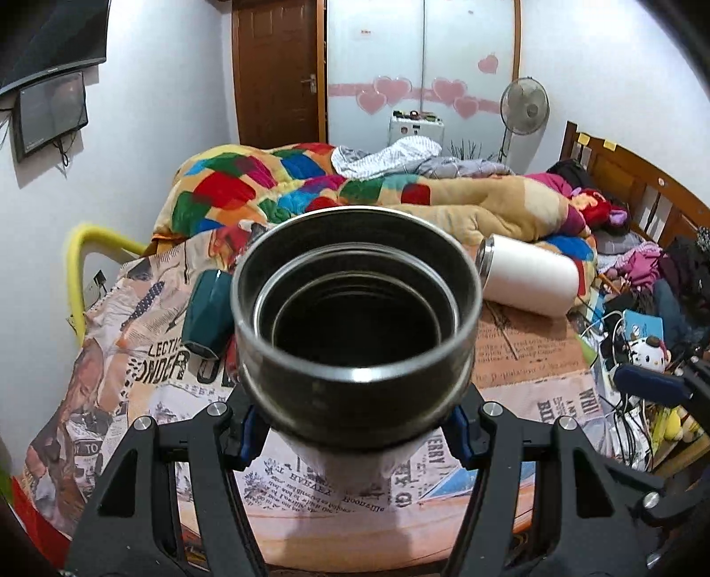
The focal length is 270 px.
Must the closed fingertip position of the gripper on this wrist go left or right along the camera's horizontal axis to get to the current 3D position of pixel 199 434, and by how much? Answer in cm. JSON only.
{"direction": "left", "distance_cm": 4.3}

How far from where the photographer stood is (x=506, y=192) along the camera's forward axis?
595 mm

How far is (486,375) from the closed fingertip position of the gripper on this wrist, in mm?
196

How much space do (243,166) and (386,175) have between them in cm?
44.1

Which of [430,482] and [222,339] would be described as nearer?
[430,482]

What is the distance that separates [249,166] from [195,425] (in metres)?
0.844

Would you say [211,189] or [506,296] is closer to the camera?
[506,296]

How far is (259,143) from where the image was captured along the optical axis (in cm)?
237.9

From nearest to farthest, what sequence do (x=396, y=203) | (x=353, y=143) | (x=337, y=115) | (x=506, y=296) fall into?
1. (x=506, y=296)
2. (x=396, y=203)
3. (x=337, y=115)
4. (x=353, y=143)

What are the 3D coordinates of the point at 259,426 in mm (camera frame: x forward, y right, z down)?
(78, -32, 46)

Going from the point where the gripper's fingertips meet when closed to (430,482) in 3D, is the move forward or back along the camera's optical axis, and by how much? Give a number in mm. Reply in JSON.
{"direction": "forward", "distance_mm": 52}

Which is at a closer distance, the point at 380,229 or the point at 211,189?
the point at 380,229

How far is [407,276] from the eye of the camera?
9.4cm

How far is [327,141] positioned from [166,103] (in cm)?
126.2

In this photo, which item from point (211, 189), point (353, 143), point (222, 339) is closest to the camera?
point (222, 339)

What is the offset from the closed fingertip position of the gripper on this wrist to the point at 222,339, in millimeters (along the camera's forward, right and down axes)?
(131, -141, 21)

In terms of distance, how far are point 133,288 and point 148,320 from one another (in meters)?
0.161

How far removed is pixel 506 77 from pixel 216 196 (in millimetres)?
2255

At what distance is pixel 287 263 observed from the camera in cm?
9.2

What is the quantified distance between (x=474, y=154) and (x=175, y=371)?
91.46 inches

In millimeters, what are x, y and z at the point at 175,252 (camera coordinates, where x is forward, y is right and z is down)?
(583, -461, -86)

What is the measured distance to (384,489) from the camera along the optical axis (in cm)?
18.1

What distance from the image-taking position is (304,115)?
2.210m

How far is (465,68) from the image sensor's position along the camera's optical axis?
143.6cm

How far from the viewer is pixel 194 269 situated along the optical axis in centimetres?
53.7

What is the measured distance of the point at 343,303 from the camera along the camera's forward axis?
108 millimetres

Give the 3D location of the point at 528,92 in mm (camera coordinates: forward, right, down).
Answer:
(1113, 1078, -1214)
